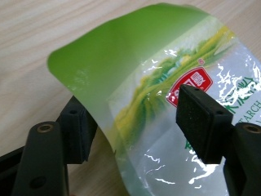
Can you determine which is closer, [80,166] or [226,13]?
[80,166]

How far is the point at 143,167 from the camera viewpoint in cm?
9.9

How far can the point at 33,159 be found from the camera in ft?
0.175

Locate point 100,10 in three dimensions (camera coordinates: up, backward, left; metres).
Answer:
(0.071, -0.143, 0.024)

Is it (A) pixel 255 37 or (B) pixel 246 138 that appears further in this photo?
(A) pixel 255 37

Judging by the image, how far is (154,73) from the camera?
11.3 centimetres

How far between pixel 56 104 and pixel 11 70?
0.035 metres

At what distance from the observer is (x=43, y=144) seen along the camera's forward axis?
0.197 feet

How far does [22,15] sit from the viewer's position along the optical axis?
0.122 meters

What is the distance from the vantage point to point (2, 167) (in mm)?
64

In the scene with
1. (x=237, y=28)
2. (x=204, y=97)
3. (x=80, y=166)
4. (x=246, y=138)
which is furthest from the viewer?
(x=237, y=28)

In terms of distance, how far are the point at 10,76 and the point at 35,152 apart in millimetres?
77

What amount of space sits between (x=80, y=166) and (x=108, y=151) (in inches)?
0.78

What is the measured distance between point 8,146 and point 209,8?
0.211 meters

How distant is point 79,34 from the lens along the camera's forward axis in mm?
131

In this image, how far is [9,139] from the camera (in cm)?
10.2

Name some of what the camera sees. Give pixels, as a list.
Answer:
- glossy green-and-clear plastic food pouch [160, 116]

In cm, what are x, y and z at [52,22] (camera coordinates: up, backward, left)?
(5.5, -12.7, 5.7)
